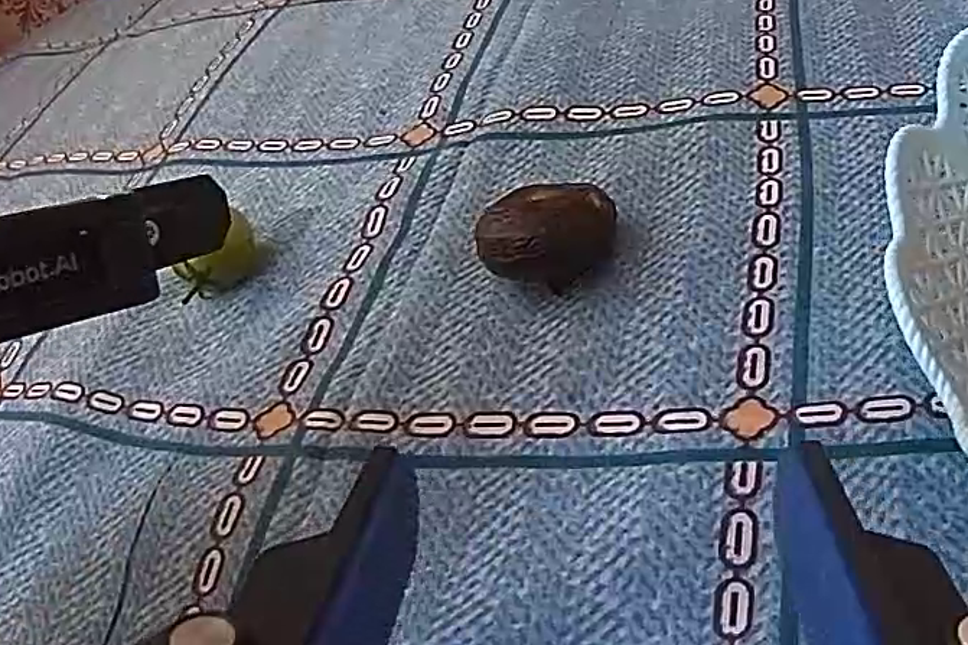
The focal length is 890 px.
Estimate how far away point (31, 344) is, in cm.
27.2
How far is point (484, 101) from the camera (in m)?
0.33
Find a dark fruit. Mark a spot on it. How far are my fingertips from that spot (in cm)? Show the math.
Where the fingertips would meet: at (601, 484), depth: about 12.9 cm
Dark fruit: at (544, 233), depth: about 23.2 cm
Ahead = object depth - fingertip depth = 23.2 - 12.9 = 10.3 cm
Right of the fingertips: about -1.4 cm
Down from the fingertips: about -3.8 cm
Total distance = sqrt(ahead^2 + right^2 + down^2) = sqrt(10.3^2 + (-1.4)^2 + (-3.8)^2) = 11.1 cm
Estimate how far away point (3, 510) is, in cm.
21.3
